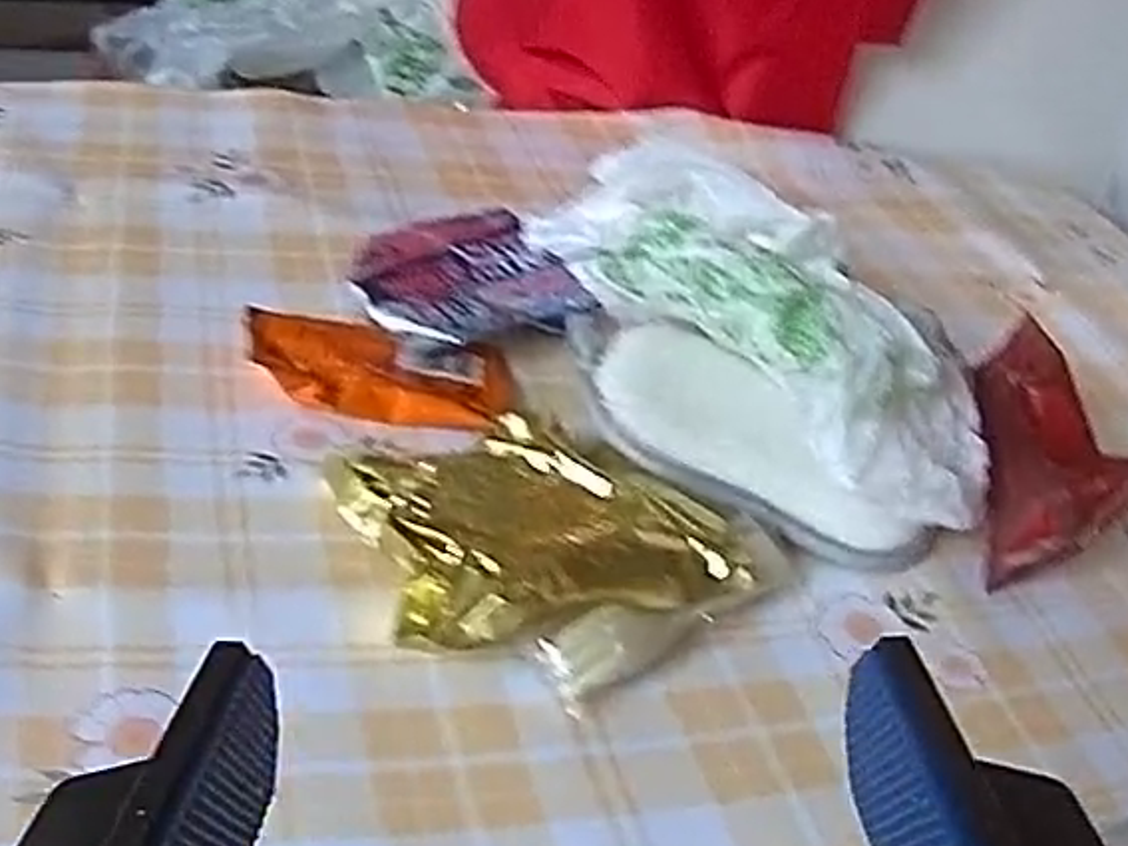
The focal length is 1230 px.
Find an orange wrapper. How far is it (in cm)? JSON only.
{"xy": [367, 373], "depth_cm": 50.6}
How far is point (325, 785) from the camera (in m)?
0.34
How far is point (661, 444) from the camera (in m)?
0.47
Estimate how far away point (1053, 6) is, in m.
0.90
